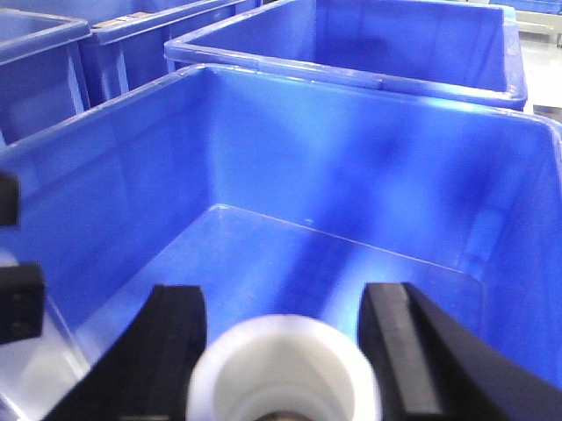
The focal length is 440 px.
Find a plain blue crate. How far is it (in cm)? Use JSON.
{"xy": [451, 50], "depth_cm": 73.7}
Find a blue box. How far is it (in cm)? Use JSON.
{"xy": [274, 192], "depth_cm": 48.5}
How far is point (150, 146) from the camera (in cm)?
39.5
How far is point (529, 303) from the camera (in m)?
0.276
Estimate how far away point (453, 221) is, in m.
0.410
